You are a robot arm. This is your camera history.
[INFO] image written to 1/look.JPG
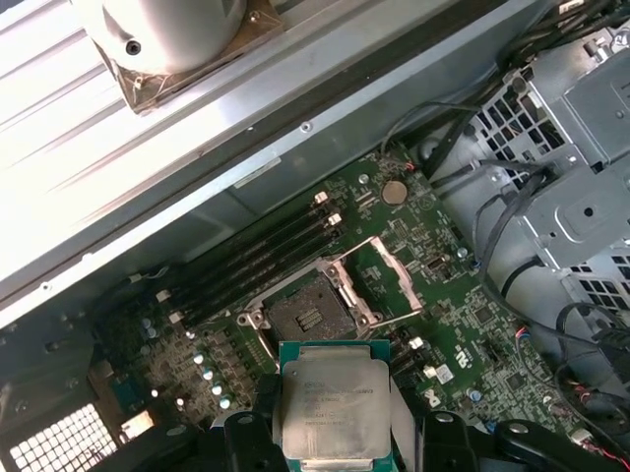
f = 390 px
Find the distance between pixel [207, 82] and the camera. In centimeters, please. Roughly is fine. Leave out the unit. 36
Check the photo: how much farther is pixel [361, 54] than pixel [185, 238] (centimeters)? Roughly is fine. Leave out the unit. 8
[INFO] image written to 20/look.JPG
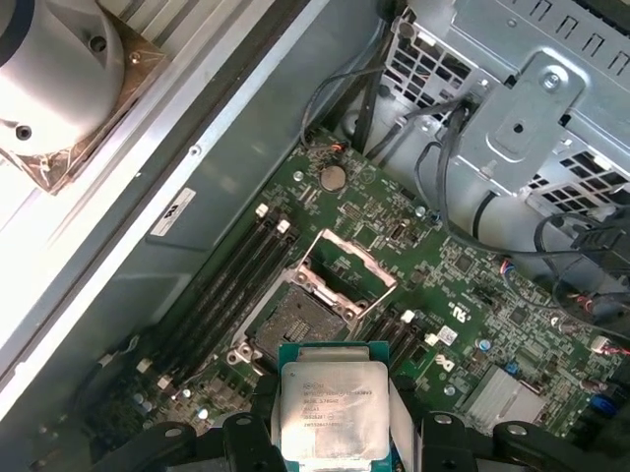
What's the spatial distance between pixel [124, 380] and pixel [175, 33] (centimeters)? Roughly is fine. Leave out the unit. 30
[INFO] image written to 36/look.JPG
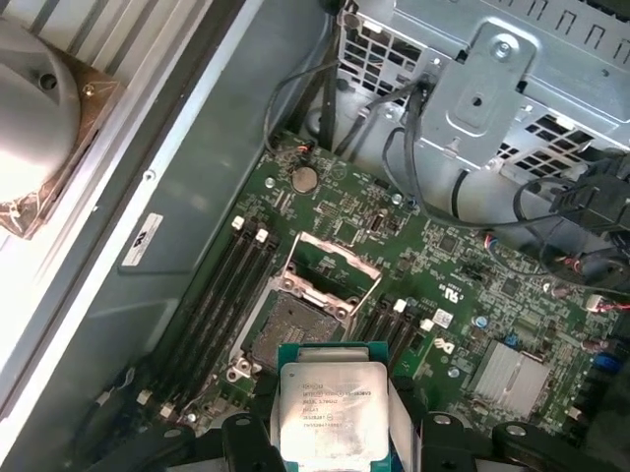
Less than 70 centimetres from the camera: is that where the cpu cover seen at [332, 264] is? yep
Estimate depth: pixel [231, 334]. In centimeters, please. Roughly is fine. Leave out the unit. 30
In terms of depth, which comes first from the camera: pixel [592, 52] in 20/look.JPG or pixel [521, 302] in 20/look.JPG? pixel [592, 52] in 20/look.JPG
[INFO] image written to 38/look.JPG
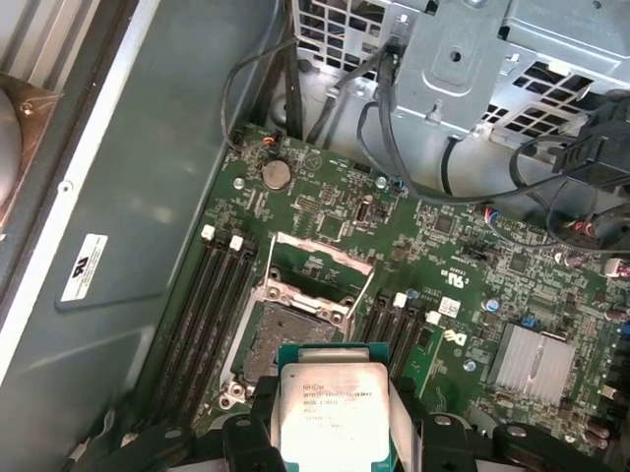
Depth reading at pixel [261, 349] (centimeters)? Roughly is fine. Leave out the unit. 27
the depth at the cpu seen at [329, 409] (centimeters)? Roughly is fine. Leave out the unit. 15
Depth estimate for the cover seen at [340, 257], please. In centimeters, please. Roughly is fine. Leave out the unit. 27
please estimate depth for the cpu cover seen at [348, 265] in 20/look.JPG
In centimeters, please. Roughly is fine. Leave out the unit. 31
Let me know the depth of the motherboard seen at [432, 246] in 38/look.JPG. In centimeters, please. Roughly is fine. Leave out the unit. 27
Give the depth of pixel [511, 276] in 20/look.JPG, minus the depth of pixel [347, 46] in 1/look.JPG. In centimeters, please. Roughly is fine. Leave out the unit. -5
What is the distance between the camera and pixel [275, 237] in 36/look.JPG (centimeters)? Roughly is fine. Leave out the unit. 29
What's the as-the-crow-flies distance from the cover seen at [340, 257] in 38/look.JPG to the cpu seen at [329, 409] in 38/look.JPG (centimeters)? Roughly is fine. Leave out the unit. 14
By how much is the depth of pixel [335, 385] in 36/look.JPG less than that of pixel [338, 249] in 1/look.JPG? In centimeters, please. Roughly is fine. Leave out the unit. 17
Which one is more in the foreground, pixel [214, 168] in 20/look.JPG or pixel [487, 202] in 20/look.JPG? pixel [214, 168] in 20/look.JPG
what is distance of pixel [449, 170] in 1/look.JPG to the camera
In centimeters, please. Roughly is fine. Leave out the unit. 34
